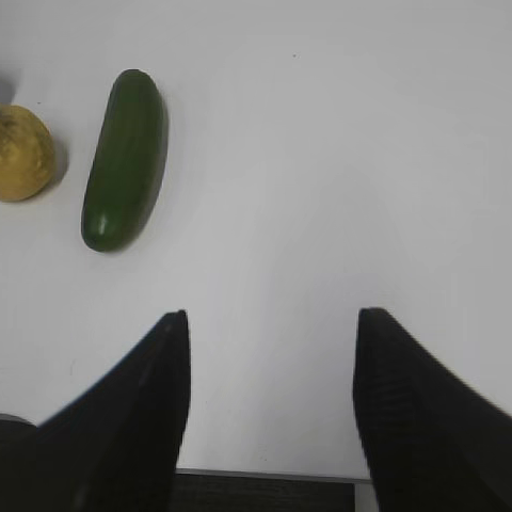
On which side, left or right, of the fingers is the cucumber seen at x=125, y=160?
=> left
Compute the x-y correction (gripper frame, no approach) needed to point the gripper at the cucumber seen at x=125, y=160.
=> Left: 10.7 cm, down: 3.9 cm.
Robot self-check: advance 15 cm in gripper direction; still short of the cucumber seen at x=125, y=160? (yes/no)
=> Yes.
